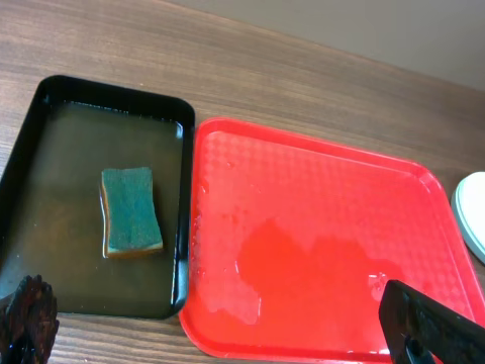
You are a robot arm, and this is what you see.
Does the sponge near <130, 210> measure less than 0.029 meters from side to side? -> no
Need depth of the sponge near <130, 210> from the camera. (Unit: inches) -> about 13.3 inches
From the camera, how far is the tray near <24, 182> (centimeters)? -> about 34.8 centimeters
